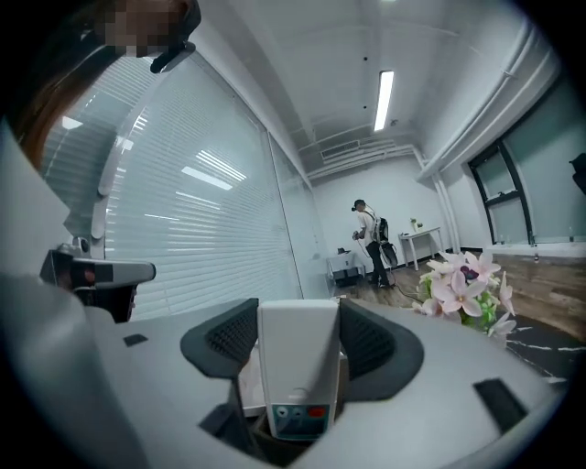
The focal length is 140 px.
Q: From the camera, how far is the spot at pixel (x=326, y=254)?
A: It's roughly 10.1 feet from the lens.
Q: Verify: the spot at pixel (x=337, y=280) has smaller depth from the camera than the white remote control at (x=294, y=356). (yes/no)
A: no
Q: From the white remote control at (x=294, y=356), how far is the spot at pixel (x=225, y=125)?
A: 3.5 feet
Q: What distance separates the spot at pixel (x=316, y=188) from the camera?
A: About 12.3 feet.
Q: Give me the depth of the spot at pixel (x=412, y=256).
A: Estimated at 9.4 feet.
